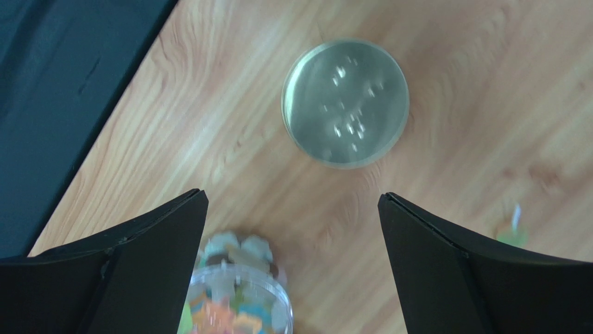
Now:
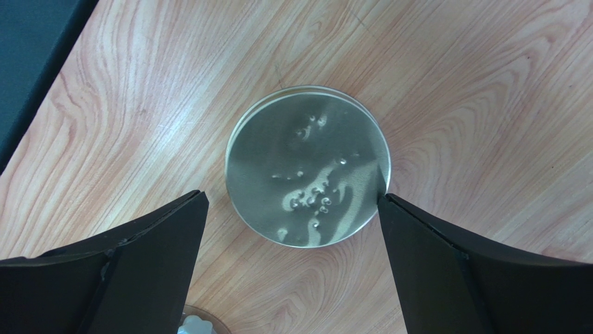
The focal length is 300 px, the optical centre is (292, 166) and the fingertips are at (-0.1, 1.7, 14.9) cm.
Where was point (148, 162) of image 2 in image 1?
[220, 104]
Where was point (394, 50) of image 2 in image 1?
[404, 8]
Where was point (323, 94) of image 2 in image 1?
[355, 43]
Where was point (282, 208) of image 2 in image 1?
[326, 132]
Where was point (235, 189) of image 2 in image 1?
[292, 117]
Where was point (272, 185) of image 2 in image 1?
[319, 115]
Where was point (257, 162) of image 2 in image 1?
[306, 97]
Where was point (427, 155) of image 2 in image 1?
[434, 90]
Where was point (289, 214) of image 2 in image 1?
[332, 137]
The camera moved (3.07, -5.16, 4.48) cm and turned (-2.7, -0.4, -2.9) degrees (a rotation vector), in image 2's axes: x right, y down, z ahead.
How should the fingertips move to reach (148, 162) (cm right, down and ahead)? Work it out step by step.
In image 1: (220, 104)
Lens distortion: small
Corrected for the turn = (220, 104) rotated by (2.7, 0.4, 2.9) degrees = (225, 86)
Parallax in x = 225 − 148 = 77 px
Pixels from centre = 225 − 292 = -67 px
Depth = (focal length × move right − pixels from centre × move ahead) / parallax = (300 × 3.07 − (-67) × 4.48) / 77 = (921 − (-300.16)) / 77 = 1221.16 / 77 = 15.9 cm
Right of the camera = (x − centre x) × depth / focal length = (148 − 292) × 15.9 / 300 = -7.6 cm
Down from the camera = (y − centre y) × depth / focal length = (162 − 166) × 15.9 / 300 = -0.2 cm
Offset = (right, down, depth) − fingertips = (-7.6, -0.2, 15.9) − (-0.1, 1.7, 14.9) = (-7.5, -1.9, 1.0) cm
Between the fingers? no
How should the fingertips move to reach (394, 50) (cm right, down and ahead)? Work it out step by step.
In image 1: (404, 8)
Lens distortion: small
Corrected for the turn = (404, 8) rotated by (2.7, 0.4, 2.9) degrees = (418, -5)
Parallax in y = -5 − 50 = -55 px
Pixels from centre = -5 − 166 = -171 px
Depth = (focal length × move down − pixels from centre × move ahead) / parallax = (300 × (-5.16) − (-171) × 4.48) / (-55) = (-1548 − (-766.08)) / (-55) = -781.92 / (-55) = 14.2 cm
Right of the camera = (x − centre x) × depth / focal length = (394 − 292) × 14.2 / 300 = 4.8 cm
Down from the camera = (y − centre y) × depth / focal length = (50 − 166) × 14.2 / 300 = -5.5 cm
Offset = (right, down, depth) − fingertips = (4.8, -5.5, 14.2) − (-0.1, 1.7, 14.9) = (4.9, -7.2, -0.7) cm
Between the fingers? no
